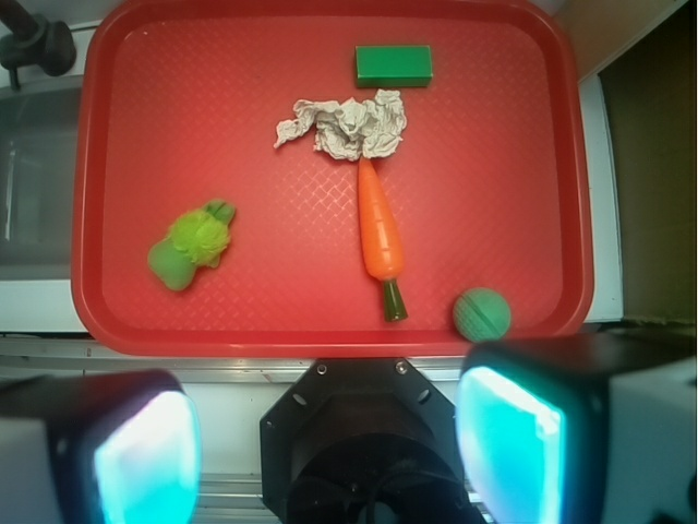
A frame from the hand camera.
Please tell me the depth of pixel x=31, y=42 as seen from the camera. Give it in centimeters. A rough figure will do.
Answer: Approx. 25 cm.
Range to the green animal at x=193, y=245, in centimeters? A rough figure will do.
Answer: Approx. 25 cm.
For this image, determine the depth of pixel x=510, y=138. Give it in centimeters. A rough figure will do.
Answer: Approx. 29 cm.
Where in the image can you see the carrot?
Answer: x=381, y=229
